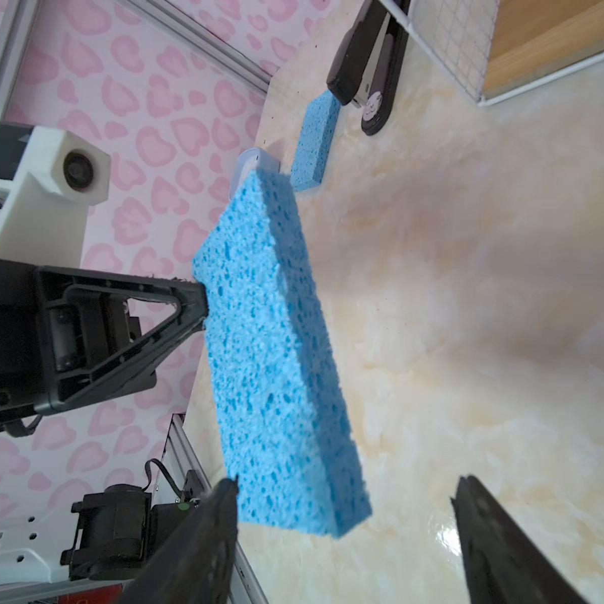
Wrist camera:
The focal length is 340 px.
Prompt: How far from the tips of my gripper is the black stapler at (362, 43)? No need to be exact. Say it as you would aloud.
Response: Three hundred sixty-three millimetres.

